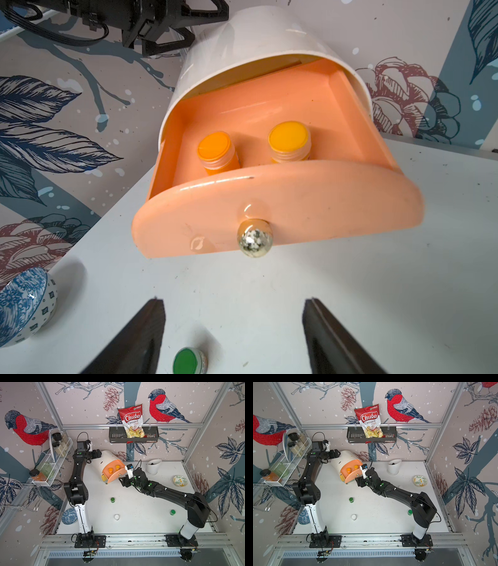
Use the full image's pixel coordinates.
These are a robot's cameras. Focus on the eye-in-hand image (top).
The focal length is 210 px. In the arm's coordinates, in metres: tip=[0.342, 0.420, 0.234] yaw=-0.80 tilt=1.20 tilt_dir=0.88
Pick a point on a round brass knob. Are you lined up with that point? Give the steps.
Round brass knob: at (254, 241)
Going straight down, the gripper lands at: (281, 359)
Offset right in the picture ≈ 0.010 m, after correcting for the viewing angle (in raw pixels, the point is left of the landing spot)
Offset up in the picture ≈ 0.036 m
Picture right, in the arm's axes = (cos(yaw), sin(yaw)) = (cos(-0.80), sin(-0.80)) = (0.697, -0.717)
Picture up, in the arm's axes = (-sin(yaw), cos(yaw)) = (0.717, 0.697)
Move = offset right × picture right + offset up × picture up = 0.010 × (0.697, -0.717) + 0.036 × (0.717, 0.697) = (0.033, 0.018) m
New position = tip + move = (0.342, 0.420) + (0.033, 0.018) = (0.375, 0.438) m
Length of the move = √(0.033² + 0.018²) = 0.038 m
Lined up (within 0.02 m)? 0.038 ≥ 0.02, so no
